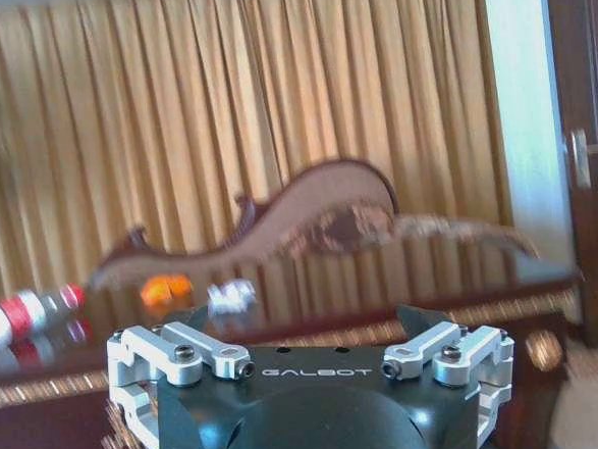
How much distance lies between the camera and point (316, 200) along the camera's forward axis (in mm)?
2052

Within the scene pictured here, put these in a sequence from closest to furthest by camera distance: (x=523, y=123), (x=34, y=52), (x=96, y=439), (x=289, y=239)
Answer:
(x=96, y=439)
(x=289, y=239)
(x=523, y=123)
(x=34, y=52)

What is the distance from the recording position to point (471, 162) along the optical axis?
2748mm

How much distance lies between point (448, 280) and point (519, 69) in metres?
1.970

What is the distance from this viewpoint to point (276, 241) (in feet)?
6.675

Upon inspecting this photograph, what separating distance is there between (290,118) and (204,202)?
2.604 ft

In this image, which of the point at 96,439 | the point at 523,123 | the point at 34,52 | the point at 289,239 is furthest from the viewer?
the point at 34,52

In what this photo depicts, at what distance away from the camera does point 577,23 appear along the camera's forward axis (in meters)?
1.748

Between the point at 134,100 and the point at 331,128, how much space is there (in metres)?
1.287

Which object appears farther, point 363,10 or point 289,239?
point 363,10

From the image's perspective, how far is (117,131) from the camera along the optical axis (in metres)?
2.510

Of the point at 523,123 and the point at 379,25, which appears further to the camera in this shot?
the point at 379,25

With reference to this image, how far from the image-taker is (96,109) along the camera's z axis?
2.488 m

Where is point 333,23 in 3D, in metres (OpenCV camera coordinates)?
(0.227, -1.318, 2.601)

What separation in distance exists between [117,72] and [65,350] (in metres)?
2.422

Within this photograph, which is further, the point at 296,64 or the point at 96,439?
the point at 296,64

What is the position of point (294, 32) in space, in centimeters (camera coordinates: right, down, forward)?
(-2.7, -126.1, 258.7)

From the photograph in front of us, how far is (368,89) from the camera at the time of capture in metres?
2.648

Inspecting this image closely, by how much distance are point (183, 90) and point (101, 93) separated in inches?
20.74

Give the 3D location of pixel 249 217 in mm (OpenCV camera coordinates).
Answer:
(-265, -36, 2106)

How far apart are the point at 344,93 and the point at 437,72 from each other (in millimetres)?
632

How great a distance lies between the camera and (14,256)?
2507mm

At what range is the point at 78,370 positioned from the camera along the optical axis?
0.485 m
